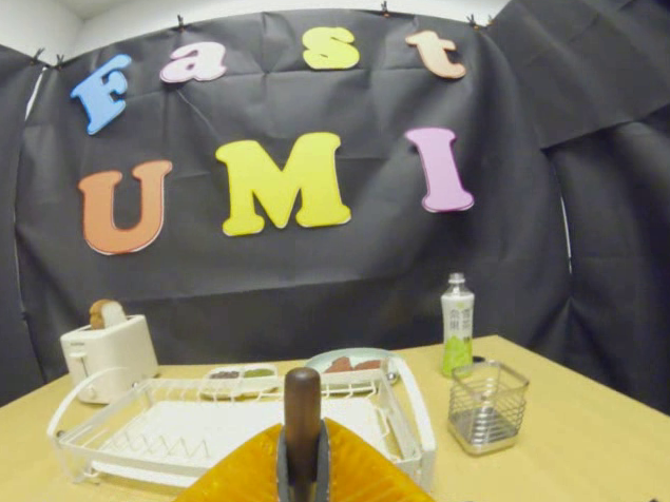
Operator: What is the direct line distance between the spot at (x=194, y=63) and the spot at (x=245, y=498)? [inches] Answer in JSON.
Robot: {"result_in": 49}
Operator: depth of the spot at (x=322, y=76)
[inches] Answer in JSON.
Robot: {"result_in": 38}
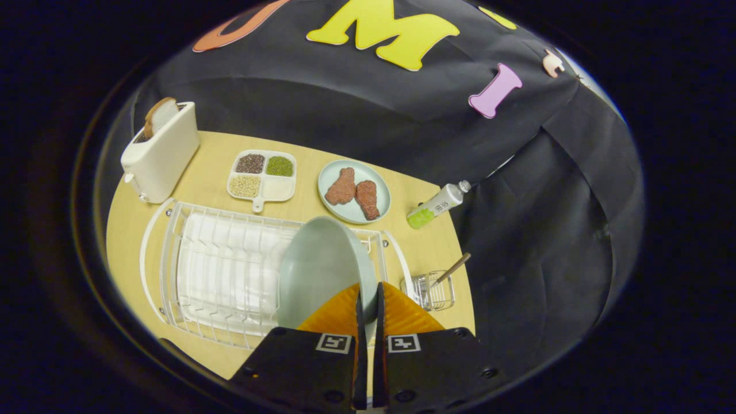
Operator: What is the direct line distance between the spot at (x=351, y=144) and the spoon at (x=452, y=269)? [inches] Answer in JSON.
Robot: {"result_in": 22}
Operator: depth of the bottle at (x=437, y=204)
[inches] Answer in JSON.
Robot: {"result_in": 18}
